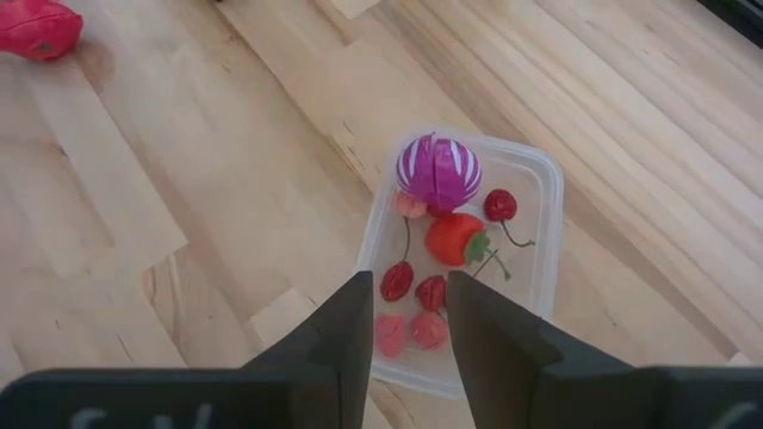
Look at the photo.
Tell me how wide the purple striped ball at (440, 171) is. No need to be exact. About 5 centimetres
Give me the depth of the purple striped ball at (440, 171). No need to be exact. About 24 centimetres
